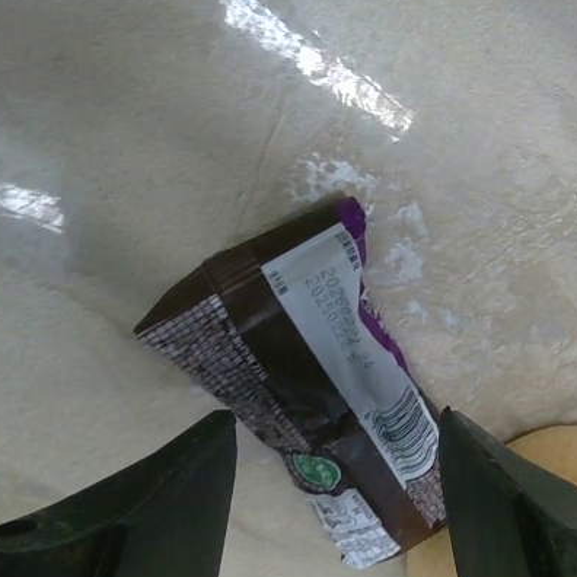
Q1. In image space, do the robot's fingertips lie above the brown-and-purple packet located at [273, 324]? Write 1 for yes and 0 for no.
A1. 0

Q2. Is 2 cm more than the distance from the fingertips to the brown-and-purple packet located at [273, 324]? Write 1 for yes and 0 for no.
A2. 0

